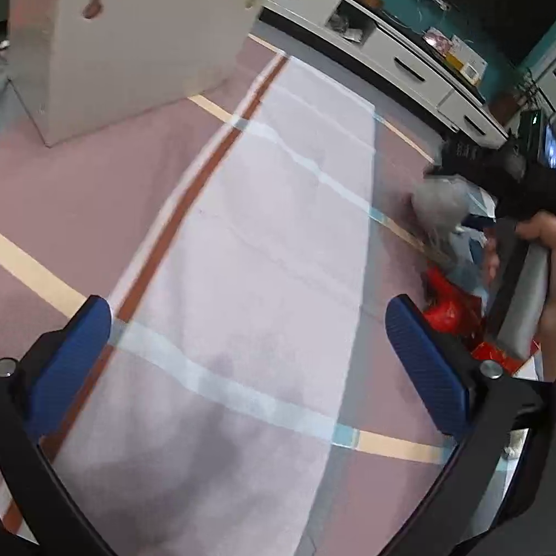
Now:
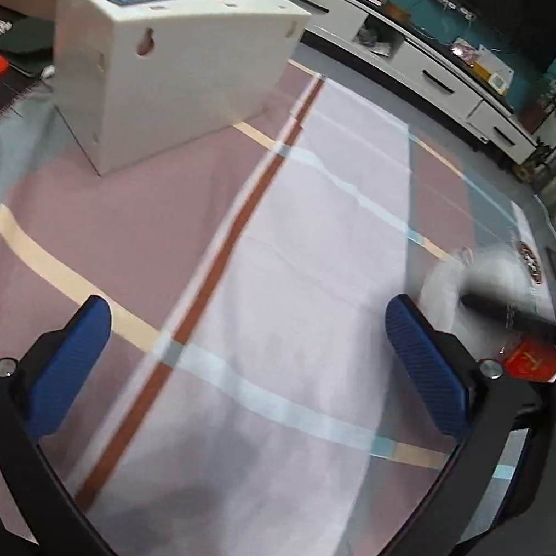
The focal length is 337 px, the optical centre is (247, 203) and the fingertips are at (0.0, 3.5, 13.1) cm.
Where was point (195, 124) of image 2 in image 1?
[148, 95]
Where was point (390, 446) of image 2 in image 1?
[351, 434]
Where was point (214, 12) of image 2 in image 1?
out of view
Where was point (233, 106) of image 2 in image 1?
[189, 78]
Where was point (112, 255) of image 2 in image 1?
[53, 227]
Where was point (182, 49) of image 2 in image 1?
[132, 13]
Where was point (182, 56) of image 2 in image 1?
[133, 21]
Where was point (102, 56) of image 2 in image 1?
[48, 20]
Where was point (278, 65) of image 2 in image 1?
[237, 37]
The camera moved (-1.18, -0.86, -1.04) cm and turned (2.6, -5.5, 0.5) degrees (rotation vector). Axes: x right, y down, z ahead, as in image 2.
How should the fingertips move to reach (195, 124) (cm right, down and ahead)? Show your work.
Same point in image 1: (148, 95)
Lens distortion: too large to triangulate
Estimated depth ≈ 25.6 cm
Right of the camera ≈ -4.0 cm
Down from the camera ≈ -6.2 cm
From the fingertips = (right, down, depth) - fingertips = (-4.0, -6.2, 25.6) - (0.0, 3.5, 13.1) = (-4.0, -9.7, 12.5) cm
Between the fingers? no
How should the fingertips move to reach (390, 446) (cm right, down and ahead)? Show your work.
Same point in image 1: (351, 434)
Lens distortion: too large to triangulate
Estimated depth ≈ 16.7 cm
Right of the camera ≈ 9.6 cm
Down from the camera ≈ 16.4 cm
From the fingertips = (right, down, depth) - fingertips = (9.6, 16.4, 16.7) - (0.0, 3.5, 13.1) = (9.6, 12.9, 3.6) cm
Between the fingers? no
